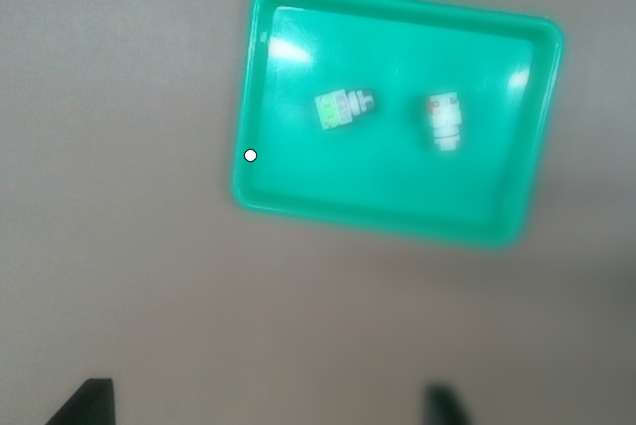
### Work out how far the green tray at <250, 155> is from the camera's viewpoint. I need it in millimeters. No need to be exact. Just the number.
618

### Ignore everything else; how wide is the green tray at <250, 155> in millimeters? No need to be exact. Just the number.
338

